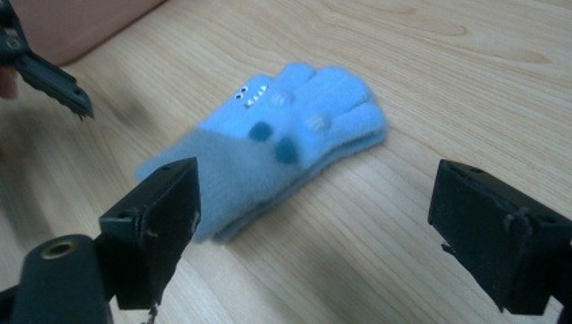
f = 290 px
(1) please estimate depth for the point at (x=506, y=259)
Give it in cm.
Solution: It's about 6.5 cm away.
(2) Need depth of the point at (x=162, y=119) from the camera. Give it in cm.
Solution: Depth: 21.3 cm.
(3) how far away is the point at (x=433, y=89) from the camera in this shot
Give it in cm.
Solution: Roughly 18.5 cm from the viewpoint.
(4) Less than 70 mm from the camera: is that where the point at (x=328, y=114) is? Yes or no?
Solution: no
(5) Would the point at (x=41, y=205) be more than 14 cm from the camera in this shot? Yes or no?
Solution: yes
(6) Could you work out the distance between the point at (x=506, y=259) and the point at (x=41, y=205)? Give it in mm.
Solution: Looks like 251 mm.
